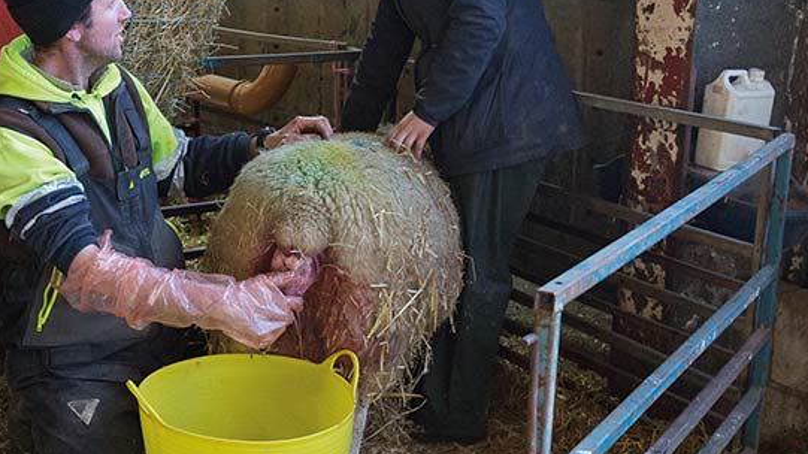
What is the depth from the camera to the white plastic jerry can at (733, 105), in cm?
345.7
